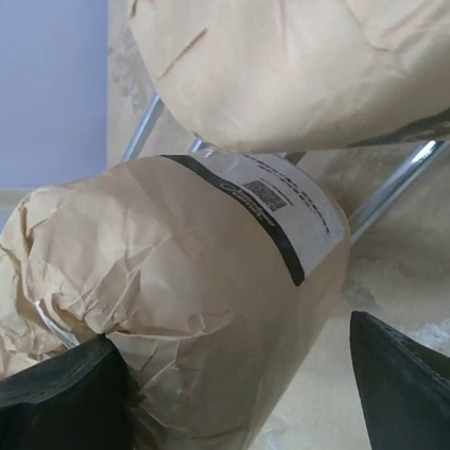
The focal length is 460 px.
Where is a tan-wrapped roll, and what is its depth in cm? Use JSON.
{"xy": [178, 254], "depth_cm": 10.0}
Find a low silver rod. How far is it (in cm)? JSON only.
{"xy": [363, 219], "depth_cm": 23.0}
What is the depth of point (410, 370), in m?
0.092
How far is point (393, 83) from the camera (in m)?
0.075
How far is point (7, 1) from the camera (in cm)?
40.6
